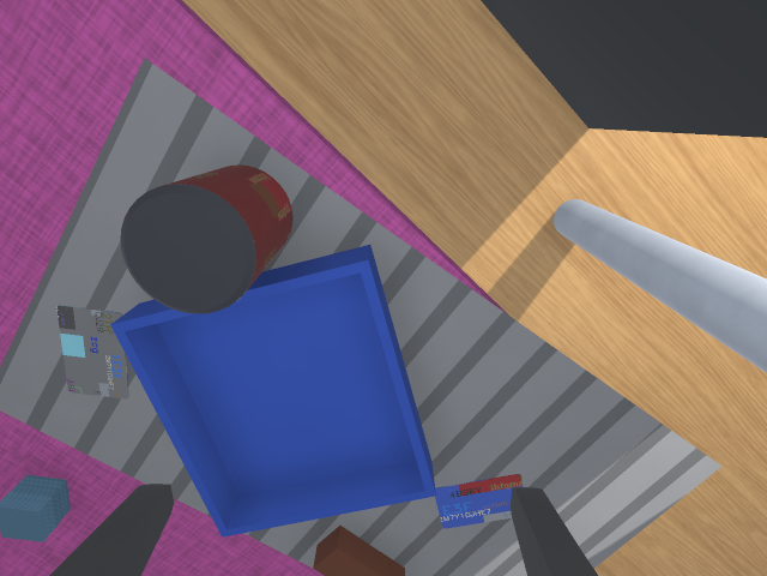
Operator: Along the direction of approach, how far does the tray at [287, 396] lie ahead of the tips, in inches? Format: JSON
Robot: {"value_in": 10.7}
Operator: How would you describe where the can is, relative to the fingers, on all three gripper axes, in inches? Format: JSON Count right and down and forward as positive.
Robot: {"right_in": -3.5, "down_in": -0.7, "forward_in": 6.3}
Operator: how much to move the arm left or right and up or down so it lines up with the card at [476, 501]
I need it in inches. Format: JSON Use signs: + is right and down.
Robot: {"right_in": 3.8, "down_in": 10.7}
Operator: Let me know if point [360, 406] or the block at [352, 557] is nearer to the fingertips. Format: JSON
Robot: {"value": "point [360, 406]"}
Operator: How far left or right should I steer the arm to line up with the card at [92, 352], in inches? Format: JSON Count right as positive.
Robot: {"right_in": -9.7}
